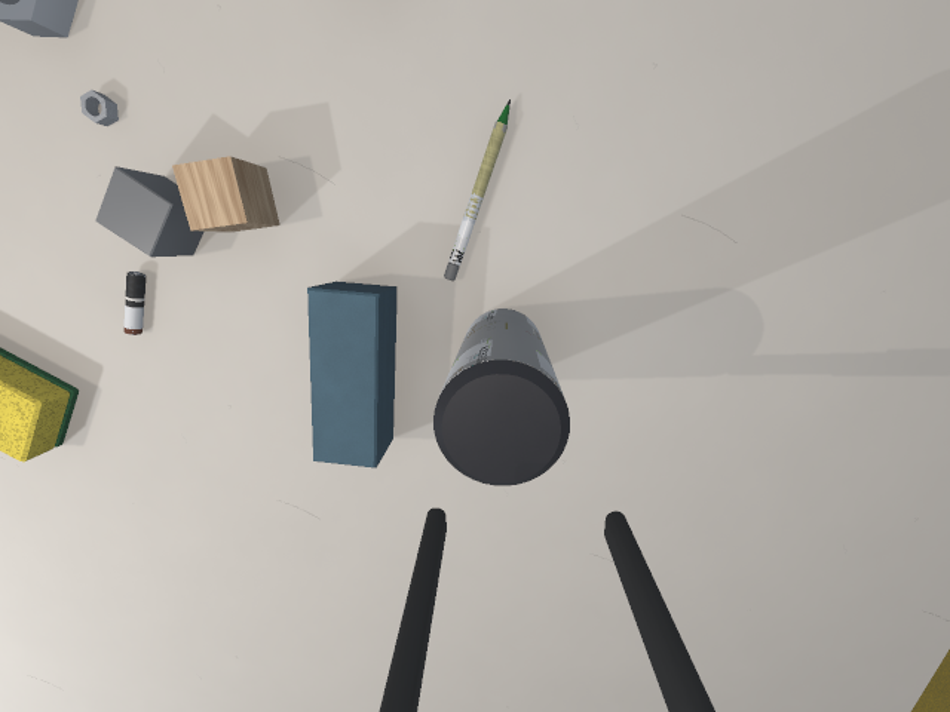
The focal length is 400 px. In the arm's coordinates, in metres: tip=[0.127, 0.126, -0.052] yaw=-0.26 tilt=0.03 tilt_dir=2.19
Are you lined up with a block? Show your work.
Block: pixel (352, 371)
Going straight down, the gripper lands at: (521, 479)
Offset right in the image: about -0.099 m
Offset up in the image: about 0.015 m
Image right, in the arm's axes = (cos(yaw), sin(yaw)) = (cos(-0.26), sin(-0.26)) = (0.966, -0.257)
Image up, in the arm's axes = (-sin(yaw), cos(yaw)) = (0.257, 0.966)
Move = offset right * image right + offset up * image up = -0.099 * (0.966, -0.257) + 0.015 * (0.257, 0.966) = (-0.092, 0.040) m
New position = tip + move = (0.127, 0.126) + (-0.092, 0.040) = (0.035, 0.166) m
Length of the move = sqrt((-0.092)^2 + 0.040^2) = 0.100 m
Lined up (within 0.02 m)? 0.100 >= 0.02, so no
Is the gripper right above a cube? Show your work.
Cube: pixel (226, 195)
Going straight down, the gripper lands at: (521, 479)
Offset right in the image: about -0.168 m
Offset up in the image: about 0.118 m
Image right, in the arm's axes = (cos(yaw), sin(yaw)) = (cos(-0.26), sin(-0.26)) = (0.966, -0.257)
Image up, in the arm's axes = (-sin(yaw), cos(yaw)) = (0.257, 0.966)
Move = offset right * image right + offset up * image up = -0.168 * (0.966, -0.257) + 0.118 * (0.257, 0.966) = (-0.132, 0.157) m
New position = tip + move = (0.127, 0.126) + (-0.132, 0.157) = (-0.005, 0.283) m
Length of the move = sqrt((-0.132)^2 + 0.157^2) = 0.205 m
Lined up (within 0.02 m)? 0.205 >= 0.02, so no
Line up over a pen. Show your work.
Pen: pixel (477, 195)
Going straight down, the gripper lands at: (521, 479)
Offset right in the image: about -0.024 m
Offset up in the image: about 0.119 m
Image right, in the arm's axes = (cos(yaw), sin(yaw)) = (cos(-0.26), sin(-0.26)) = (0.966, -0.257)
Image up, in the arm's axes = (-sin(yaw), cos(yaw)) = (0.257, 0.966)
Move = offset right * image right + offset up * image up = -0.024 * (0.966, -0.257) + 0.119 * (0.257, 0.966) = (0.007, 0.121) m
New position = tip + move = (0.127, 0.126) + (0.007, 0.121) = (0.134, 0.247) m
Length of the move = sqrt(0.007^2 + 0.121^2) = 0.121 m
Lined up before moving (within 0.02 m)? 0.121 >= 0.02, so no
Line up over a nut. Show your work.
Nut: pixel (92, 111)
Going straight down, the gripper lands at: (521, 479)
Offset right in the image: about -0.268 m
Offset up in the image: about 0.173 m
Image right, in the arm's axes = (cos(yaw), sin(yaw)) = (cos(-0.26), sin(-0.26)) = (0.966, -0.257)
Image up, in the arm's axes = (-sin(yaw), cos(yaw)) = (0.257, 0.966)
Move = offset right * image right + offset up * image up = -0.268 * (0.966, -0.257) + 0.173 * (0.257, 0.966) = (-0.214, 0.236) m
New position = tip + move = (0.127, 0.126) + (-0.214, 0.236) = (-0.087, 0.362) m
Length of the move = sqrt((-0.214)^2 + 0.236^2) = 0.319 m
Lined up before moving (within 0.02 m)? 0.319 >= 0.02, so no
